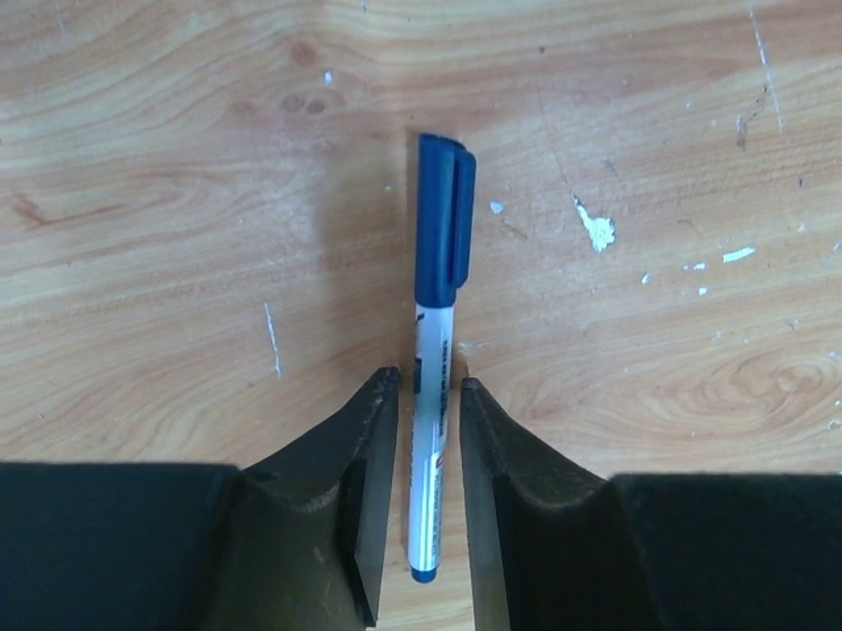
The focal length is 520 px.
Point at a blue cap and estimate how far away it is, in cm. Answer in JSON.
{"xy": [445, 163], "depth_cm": 12.1}
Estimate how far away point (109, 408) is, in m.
0.15
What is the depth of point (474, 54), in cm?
11.9
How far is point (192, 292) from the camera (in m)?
0.14
